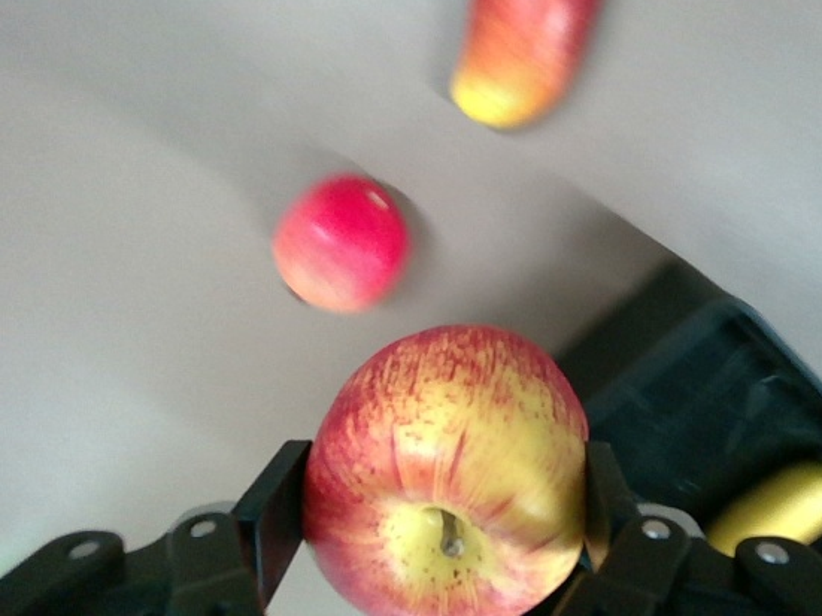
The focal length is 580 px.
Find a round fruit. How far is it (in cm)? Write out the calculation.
Position in the image: (343, 243)
Edges: (295, 295), (391, 199)
Span in pixels = √((391 - 295)² + (295 - 199)²) = 136 px
True span ≈ 7.8 cm
Distance from the camera = focal length × true span / span in pixels = 580 × 7.8 / 136 = 33.3 cm
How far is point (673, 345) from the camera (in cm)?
29.4
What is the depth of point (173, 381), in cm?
43.3
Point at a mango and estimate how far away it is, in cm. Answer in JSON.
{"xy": [534, 12], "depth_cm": 28.5}
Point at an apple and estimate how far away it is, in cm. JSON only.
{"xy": [448, 476], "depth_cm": 12.5}
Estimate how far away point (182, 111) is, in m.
0.365
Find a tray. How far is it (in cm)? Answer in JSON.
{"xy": [716, 378], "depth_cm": 40.9}
